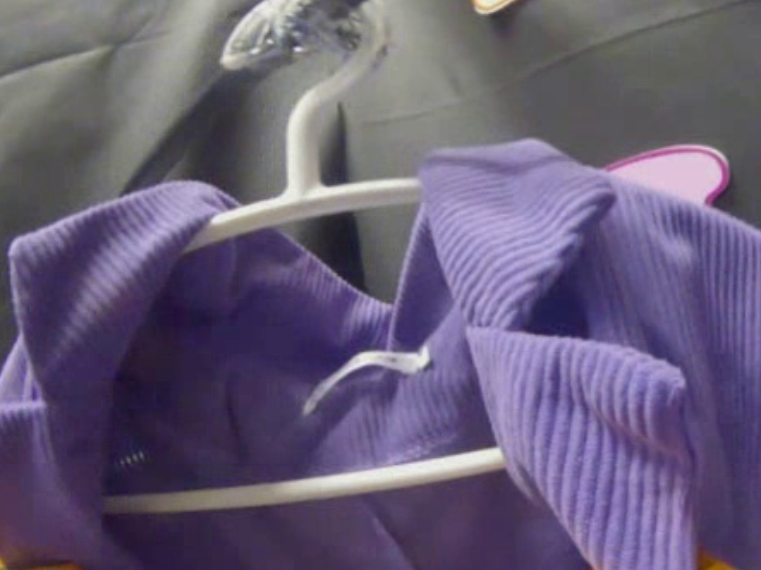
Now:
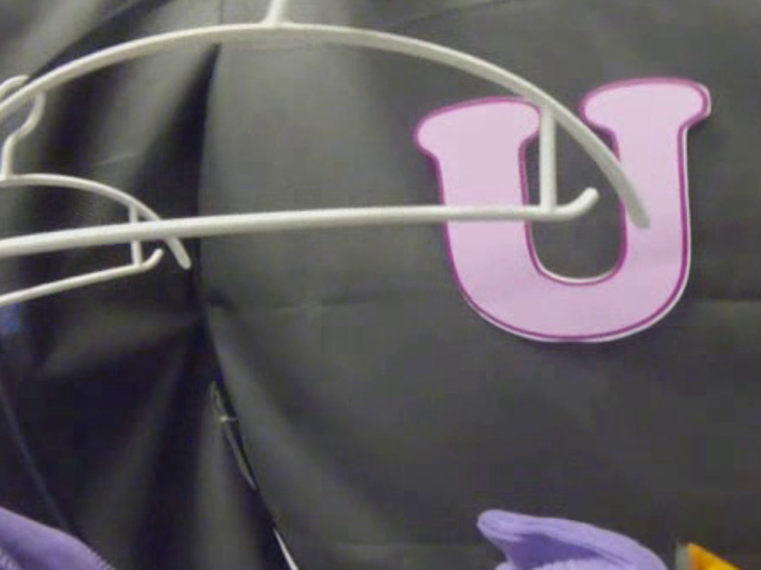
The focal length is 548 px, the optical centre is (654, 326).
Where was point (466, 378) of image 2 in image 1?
hidden
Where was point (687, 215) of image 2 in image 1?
out of view
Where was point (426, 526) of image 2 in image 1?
out of view
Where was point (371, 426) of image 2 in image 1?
hidden
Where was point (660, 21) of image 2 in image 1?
out of view
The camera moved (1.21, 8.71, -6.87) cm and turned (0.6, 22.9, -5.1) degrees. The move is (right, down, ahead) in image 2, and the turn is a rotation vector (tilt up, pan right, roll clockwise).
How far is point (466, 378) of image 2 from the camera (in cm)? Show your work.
In image 1: hidden, so can't triangulate
Estimated depth ≈ 57.3 cm
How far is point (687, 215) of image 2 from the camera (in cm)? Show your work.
In image 1: out of view, so can't triangulate
Estimated depth ≈ 52.8 cm
